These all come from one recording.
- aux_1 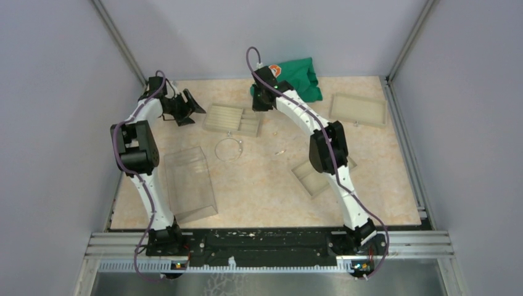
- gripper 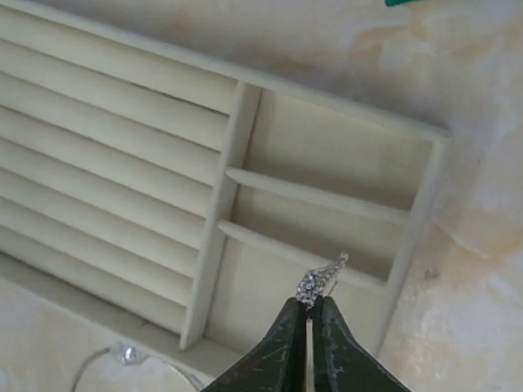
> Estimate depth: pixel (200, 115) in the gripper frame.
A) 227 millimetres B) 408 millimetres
A
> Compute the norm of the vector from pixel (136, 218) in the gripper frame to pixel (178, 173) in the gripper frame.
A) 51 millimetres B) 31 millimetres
B
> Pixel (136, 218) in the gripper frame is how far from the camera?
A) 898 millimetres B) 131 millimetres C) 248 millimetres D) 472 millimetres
C
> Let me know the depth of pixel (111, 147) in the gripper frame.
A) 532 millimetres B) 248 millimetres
B
